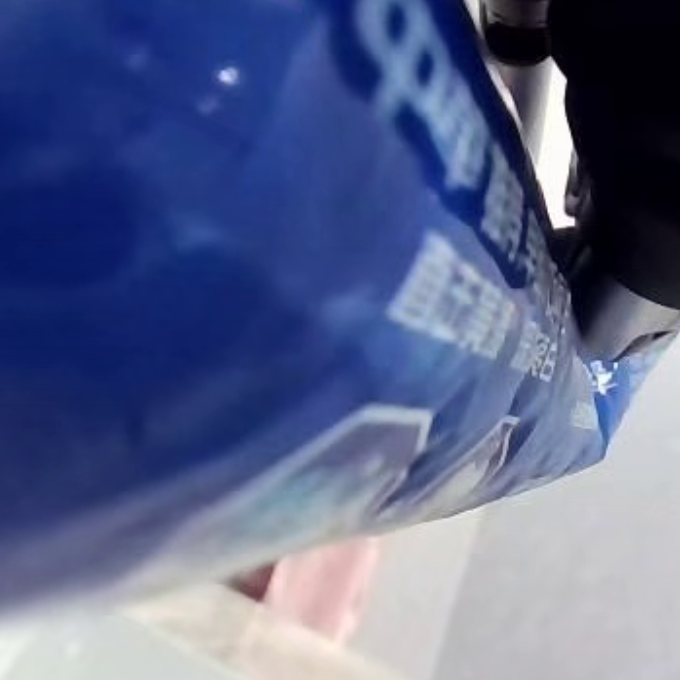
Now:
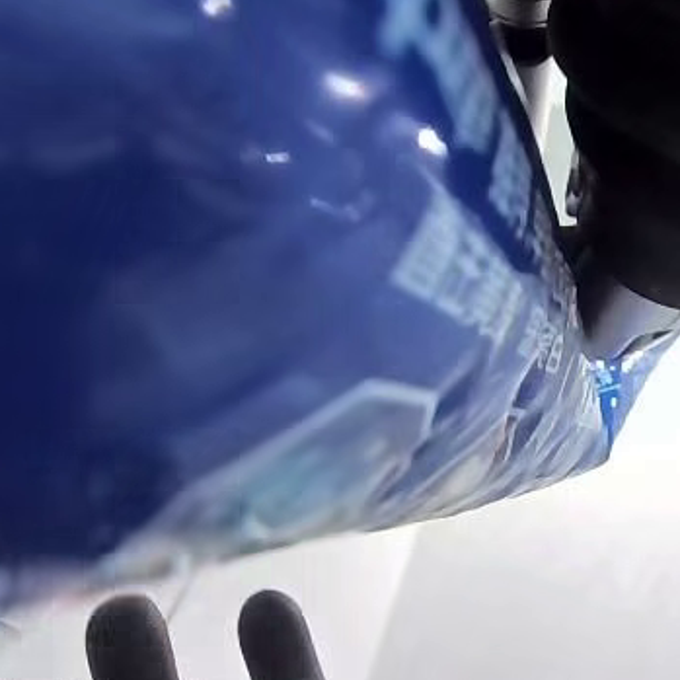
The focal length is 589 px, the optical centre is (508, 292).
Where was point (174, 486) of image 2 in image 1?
on the gripper
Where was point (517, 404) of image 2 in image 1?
on the gripper
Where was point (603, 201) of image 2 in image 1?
on the gripper
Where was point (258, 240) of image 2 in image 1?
moved
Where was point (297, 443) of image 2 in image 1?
on the gripper
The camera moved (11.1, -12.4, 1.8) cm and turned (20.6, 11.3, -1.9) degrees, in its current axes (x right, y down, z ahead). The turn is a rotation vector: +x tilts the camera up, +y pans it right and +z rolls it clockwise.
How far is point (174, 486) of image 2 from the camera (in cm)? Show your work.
Match in image 1: it moves with the camera, so can't triangulate
Depth ~ 4.9 cm
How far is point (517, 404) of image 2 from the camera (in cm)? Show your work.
Match in image 1: it moves with the camera, so can't triangulate
Depth ~ 8.7 cm
